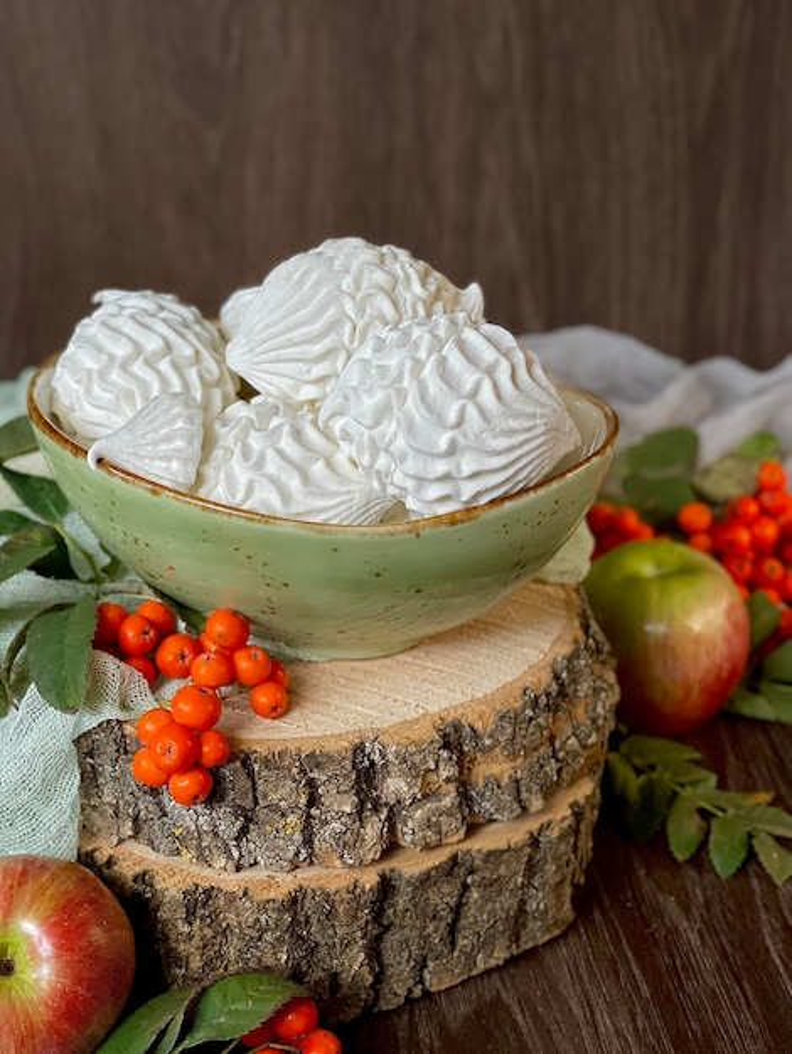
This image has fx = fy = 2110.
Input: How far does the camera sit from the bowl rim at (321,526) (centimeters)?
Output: Maybe 73.6 cm.
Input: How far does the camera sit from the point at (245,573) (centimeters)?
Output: Maybe 75.7 cm.
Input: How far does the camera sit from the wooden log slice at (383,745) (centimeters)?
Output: Maybe 76.8 cm.
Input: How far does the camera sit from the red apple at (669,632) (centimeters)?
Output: Maybe 94.4 cm.
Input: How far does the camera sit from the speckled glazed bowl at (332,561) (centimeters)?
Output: Maybe 74.4 cm.
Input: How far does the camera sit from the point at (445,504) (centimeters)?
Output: Maybe 74.8 cm.
